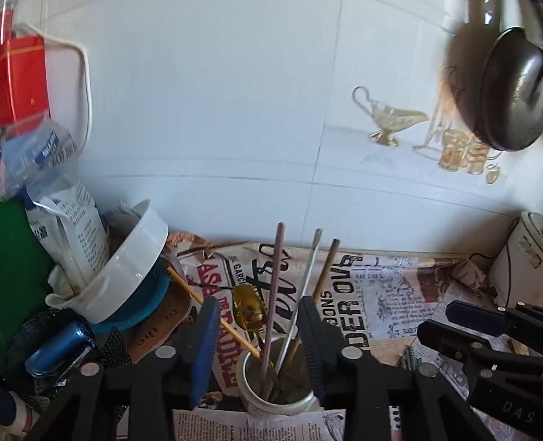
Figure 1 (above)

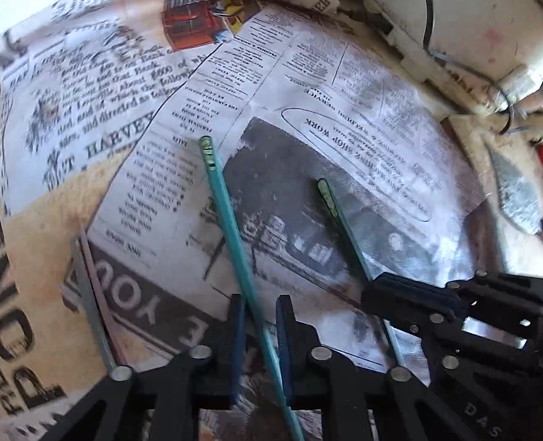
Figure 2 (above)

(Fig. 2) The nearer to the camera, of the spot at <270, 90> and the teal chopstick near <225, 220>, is the teal chopstick near <225, 220>.
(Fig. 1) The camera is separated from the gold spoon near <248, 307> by 24.2 centimetres.
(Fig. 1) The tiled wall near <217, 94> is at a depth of 30.6 centimetres.
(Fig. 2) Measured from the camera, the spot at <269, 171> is 14.6 centimetres away.
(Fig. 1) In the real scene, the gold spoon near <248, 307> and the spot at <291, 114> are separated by 24.8 centimetres, point to point.
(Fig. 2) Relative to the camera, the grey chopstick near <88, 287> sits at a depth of 10.4 centimetres.
